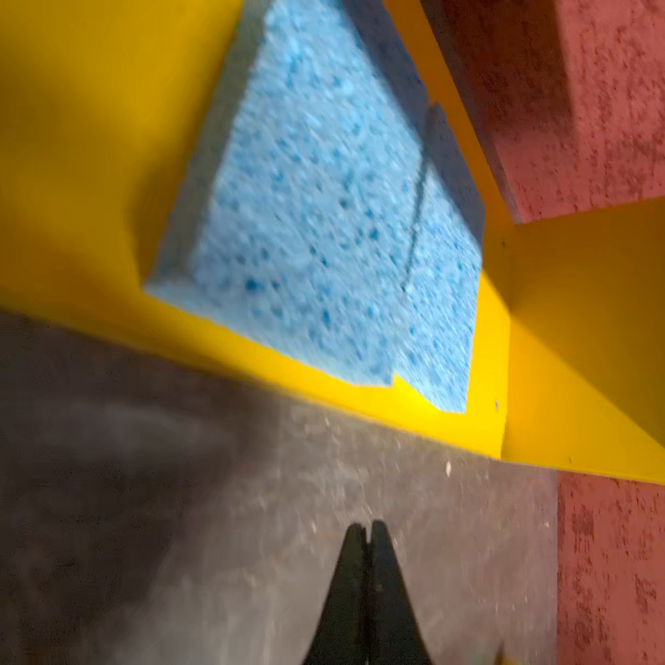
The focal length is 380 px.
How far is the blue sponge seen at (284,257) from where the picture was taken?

about 8.8 centimeters

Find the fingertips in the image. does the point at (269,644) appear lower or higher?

lower

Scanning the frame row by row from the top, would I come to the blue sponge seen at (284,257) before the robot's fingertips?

yes

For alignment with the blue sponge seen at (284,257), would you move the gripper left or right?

left

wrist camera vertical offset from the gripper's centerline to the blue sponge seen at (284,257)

up 6.2 centimeters

